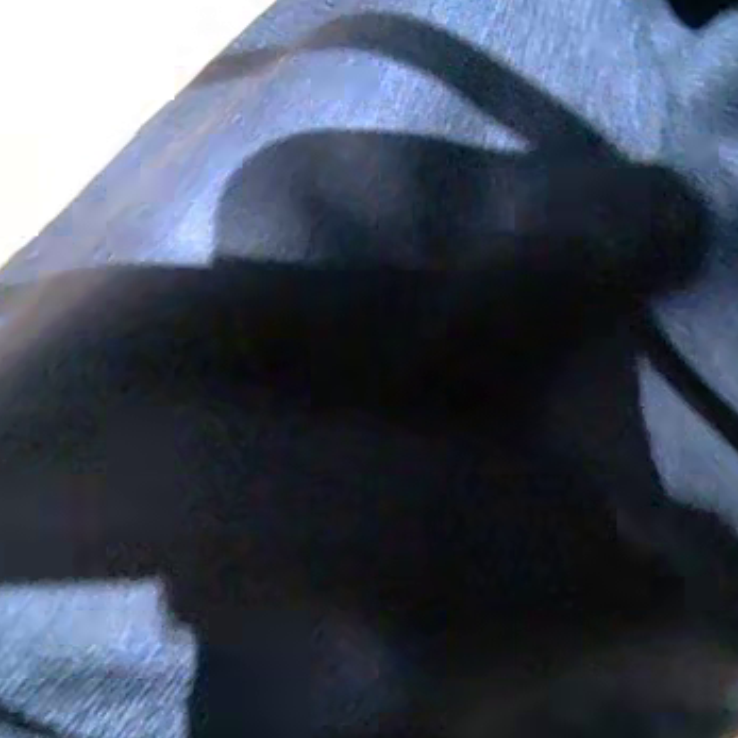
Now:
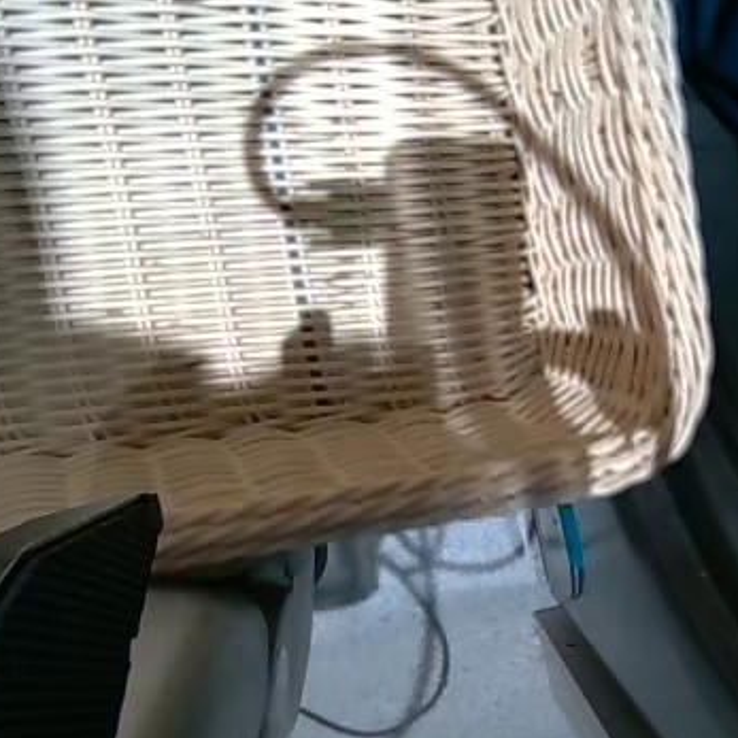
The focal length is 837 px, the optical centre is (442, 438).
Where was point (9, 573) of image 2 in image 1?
on the gripper
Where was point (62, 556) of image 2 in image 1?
on the gripper
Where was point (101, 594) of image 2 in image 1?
on the gripper
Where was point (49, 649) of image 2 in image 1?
on the gripper
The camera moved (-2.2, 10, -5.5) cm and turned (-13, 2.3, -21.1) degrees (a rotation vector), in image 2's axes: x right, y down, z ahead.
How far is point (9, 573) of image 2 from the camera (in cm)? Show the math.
Match in image 1: it moves with the camera, so can't triangulate
Depth by eye ≈ 7.7 cm
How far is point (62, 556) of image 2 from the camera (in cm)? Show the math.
Match in image 1: it moves with the camera, so can't triangulate
Depth by eye ≈ 8.3 cm
